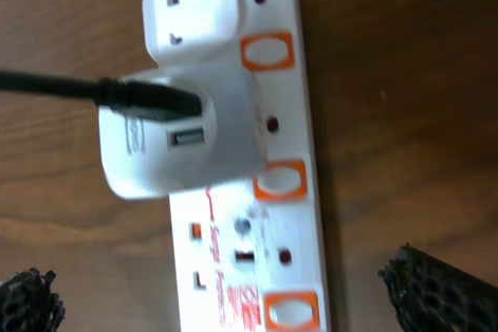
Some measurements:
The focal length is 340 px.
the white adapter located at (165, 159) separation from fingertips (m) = 0.05
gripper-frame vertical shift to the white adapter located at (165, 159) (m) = up by 0.02
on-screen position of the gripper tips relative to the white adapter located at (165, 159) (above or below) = below
